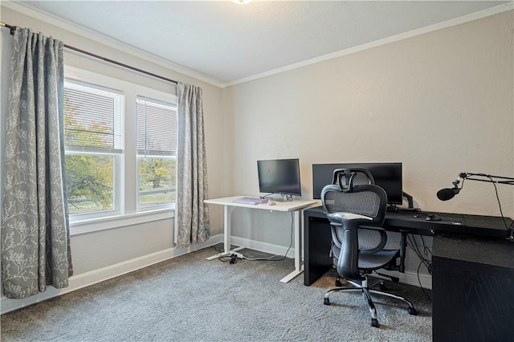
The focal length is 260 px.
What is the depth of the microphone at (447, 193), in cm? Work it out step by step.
Opposite edges: (436, 194), (459, 191)
True size parallel to the image plane ≈ 17.6 cm
Apparent size = √((459 − 436)² + (194 − 191)²) = 23 px
Distance from the camera = focal length × true size ÷ apparent size = 260 × 17.6 ÷ 23 = 199.0 cm
